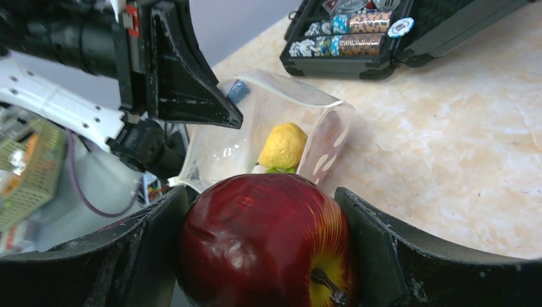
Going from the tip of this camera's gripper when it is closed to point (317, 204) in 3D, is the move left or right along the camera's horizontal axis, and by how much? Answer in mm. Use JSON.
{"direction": "right", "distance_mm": 22}

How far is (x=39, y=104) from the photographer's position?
1.371 ft

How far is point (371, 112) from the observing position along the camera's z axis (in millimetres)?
458

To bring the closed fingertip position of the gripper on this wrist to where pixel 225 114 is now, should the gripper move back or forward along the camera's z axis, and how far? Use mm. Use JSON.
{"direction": "forward", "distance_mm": 114}

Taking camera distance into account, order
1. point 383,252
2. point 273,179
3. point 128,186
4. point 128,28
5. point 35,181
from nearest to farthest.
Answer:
point 383,252, point 273,179, point 128,28, point 128,186, point 35,181

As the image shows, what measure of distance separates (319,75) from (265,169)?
8.75 inches

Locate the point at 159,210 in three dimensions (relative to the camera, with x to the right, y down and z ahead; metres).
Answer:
(-0.044, 0.022, 0.108)

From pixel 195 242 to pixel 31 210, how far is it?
34.69 inches

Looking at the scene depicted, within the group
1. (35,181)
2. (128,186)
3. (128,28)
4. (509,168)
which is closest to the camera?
(128,28)

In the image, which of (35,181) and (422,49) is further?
(35,181)

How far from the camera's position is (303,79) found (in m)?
0.560

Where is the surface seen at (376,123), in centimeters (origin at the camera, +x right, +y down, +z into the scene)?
(17.0, -5.1, 44.4)

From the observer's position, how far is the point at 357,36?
0.459 meters

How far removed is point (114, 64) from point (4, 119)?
131.2cm

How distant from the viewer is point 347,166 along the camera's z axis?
1.414 ft

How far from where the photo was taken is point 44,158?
759mm

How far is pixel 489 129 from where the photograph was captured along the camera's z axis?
369 millimetres

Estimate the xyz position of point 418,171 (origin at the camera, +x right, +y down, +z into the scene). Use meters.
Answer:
(0.205, 0.022, 0.382)

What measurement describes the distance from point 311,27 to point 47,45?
0.448 meters

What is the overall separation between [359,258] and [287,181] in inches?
1.72

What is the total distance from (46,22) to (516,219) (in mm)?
499

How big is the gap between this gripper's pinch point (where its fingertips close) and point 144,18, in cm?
15.5

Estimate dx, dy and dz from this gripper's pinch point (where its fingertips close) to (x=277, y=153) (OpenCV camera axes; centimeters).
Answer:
(1.4, -2.4, 27.0)

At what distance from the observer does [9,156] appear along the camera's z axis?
0.875m

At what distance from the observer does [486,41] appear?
433 millimetres

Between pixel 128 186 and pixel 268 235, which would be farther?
pixel 128 186

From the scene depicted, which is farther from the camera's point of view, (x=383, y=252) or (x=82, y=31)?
(x=82, y=31)
